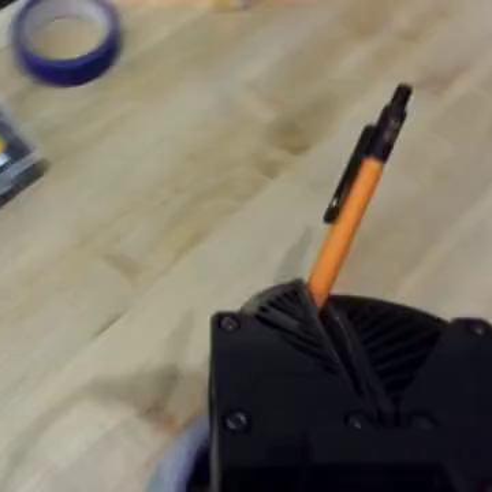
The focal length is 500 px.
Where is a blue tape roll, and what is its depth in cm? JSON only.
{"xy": [73, 70], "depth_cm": 43.0}
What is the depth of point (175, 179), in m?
0.416
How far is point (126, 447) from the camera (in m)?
0.344
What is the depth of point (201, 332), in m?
0.373
